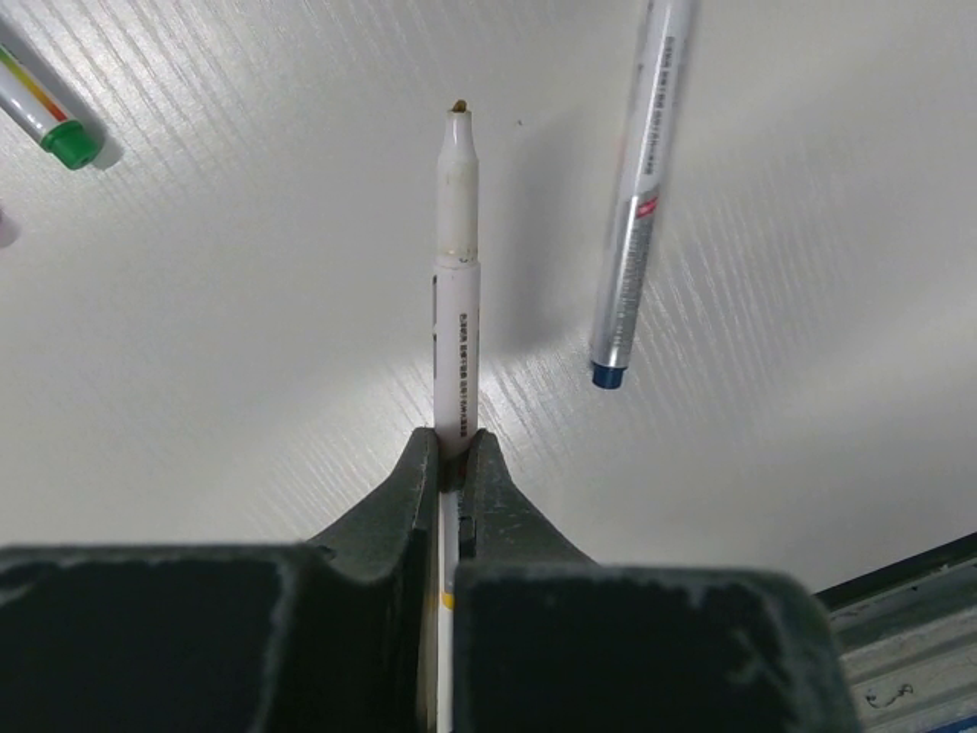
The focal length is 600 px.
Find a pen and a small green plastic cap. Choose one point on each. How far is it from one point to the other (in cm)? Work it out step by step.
Pen: at (626, 240), depth: about 16.3 cm
Small green plastic cap: at (72, 145), depth: about 14.3 cm
Gap in the image plane: about 14.0 cm
Depth gap = 16.3 - 14.3 = 2.0 cm
Total distance = sqrt(gap in the image plane^2 + depth gap^2) = sqrt(14.0^2 + 2.0^2) = 14.1 cm
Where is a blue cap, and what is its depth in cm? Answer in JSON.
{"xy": [608, 377], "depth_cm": 17.1}
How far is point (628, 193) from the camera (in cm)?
15.8
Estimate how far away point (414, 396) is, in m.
0.180
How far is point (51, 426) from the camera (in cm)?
18.0
